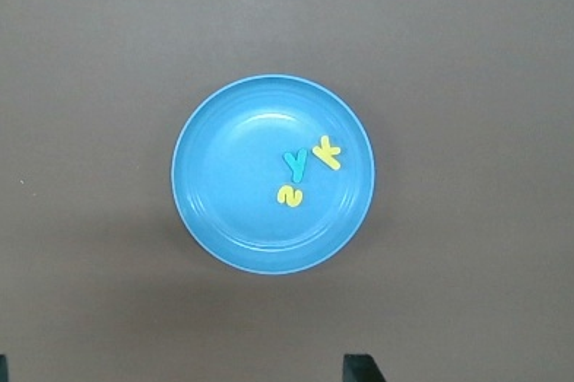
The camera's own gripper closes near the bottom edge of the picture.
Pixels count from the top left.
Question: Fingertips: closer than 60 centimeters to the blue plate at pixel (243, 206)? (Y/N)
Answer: Y

